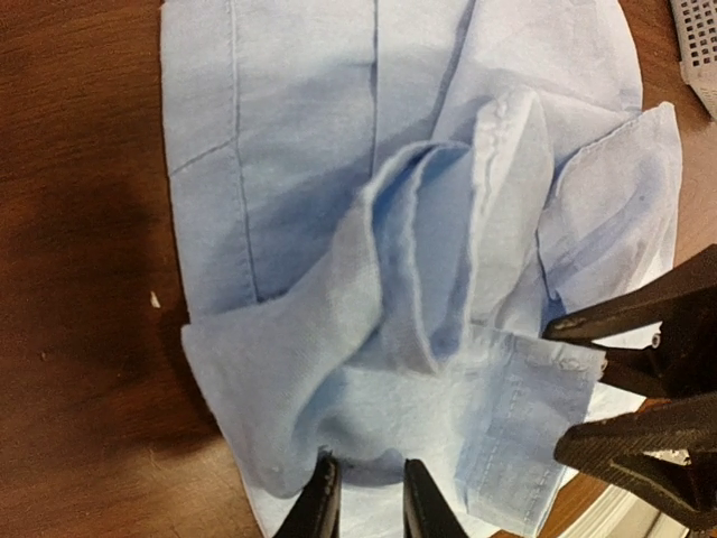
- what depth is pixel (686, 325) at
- 10.3cm.
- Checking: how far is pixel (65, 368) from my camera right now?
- 8.0cm.
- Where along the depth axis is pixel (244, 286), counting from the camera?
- 9.9cm.
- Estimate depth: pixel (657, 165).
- 15.7cm.
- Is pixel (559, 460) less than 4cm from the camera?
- No.
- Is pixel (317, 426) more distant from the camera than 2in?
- Yes.
